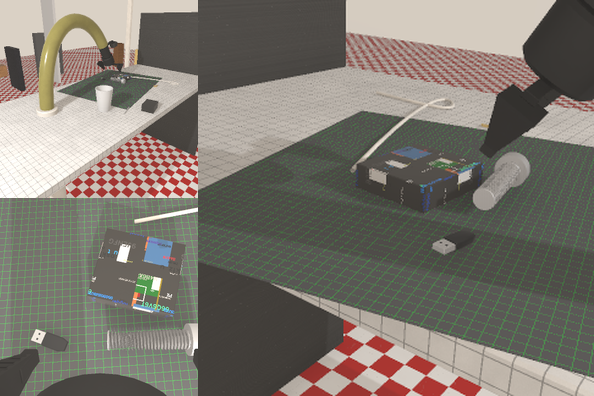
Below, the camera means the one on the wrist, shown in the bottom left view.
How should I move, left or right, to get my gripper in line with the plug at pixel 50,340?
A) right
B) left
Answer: B) left
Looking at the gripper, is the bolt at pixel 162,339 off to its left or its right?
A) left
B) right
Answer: B) right
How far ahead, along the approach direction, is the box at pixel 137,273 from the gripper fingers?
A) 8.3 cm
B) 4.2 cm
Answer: A) 8.3 cm
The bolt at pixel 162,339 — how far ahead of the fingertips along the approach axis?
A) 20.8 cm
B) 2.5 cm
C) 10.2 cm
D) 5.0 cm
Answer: D) 5.0 cm
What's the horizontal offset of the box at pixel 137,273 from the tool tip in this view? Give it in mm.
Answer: right by 18 mm
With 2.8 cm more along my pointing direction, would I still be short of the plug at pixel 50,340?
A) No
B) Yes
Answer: B) Yes
